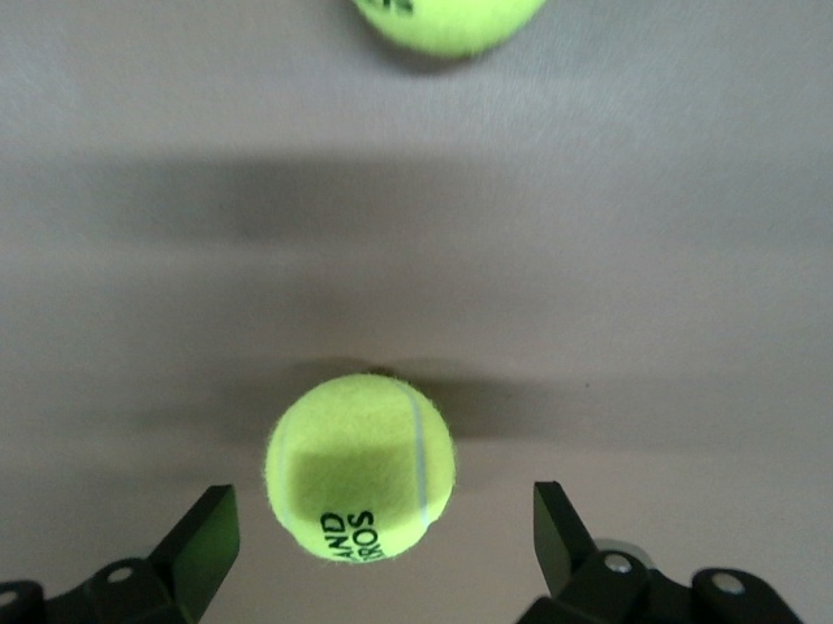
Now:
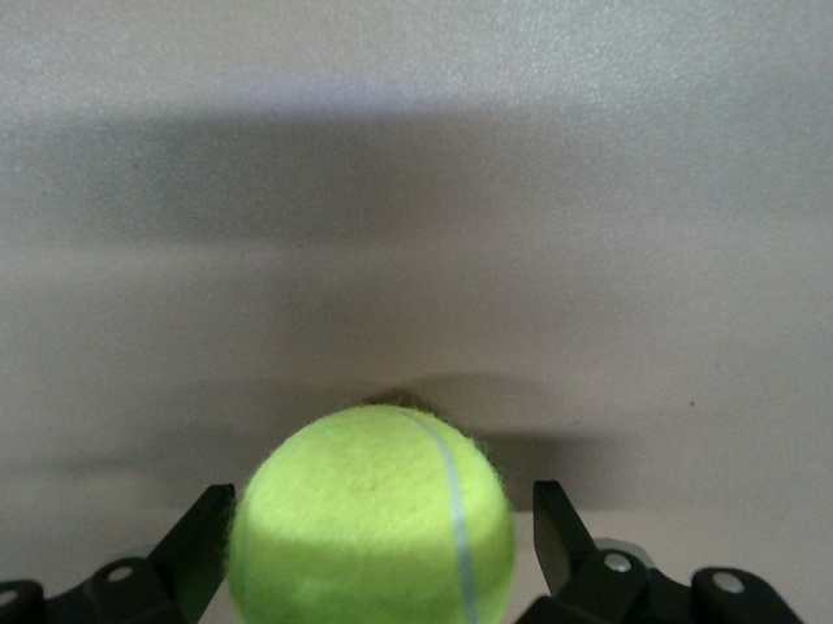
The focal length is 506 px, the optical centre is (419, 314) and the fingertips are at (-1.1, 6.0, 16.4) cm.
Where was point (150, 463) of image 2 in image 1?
[199, 421]
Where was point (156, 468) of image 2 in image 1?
[204, 425]
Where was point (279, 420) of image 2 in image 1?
[293, 385]
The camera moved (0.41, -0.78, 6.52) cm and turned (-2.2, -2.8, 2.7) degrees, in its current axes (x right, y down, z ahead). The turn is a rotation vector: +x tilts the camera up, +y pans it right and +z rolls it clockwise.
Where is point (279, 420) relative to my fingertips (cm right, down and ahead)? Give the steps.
Match in image 1: (293, 385)
Lens distortion: small
With the camera's turn undone = (293, 385) rotated by (2.2, 2.8, -2.7) degrees = (322, 370)
Parallax in y = 370 − 420 = -50 px
Pixels from centre = 370 − 314 = 56 px
Depth = (focal length × move down − pixels from centre × move ahead) ÷ parallax = (506 × (-0.78) − 56 × 6.52) ÷ (-50) = (-394.68 − 365.12) ÷ (-50) = -759.8 ÷ (-50) = 15.2 cm
Right of the camera = (x − centre x) × depth ÷ focal length = (279 − 419) × 15.2 ÷ 506 = -4.2 cm
Down from the camera = (y − centre y) × depth ÷ focal length = (420 − 314) × 15.2 ÷ 506 = 3.2 cm
From the fingertips = (right, down, depth) − fingertips = (-4.2, 3.2, 15.2) − (-1.1, 6.0, 16.4) = (-3.1, -2.8, -1.2) cm
Is that point where the fingertips would close? no
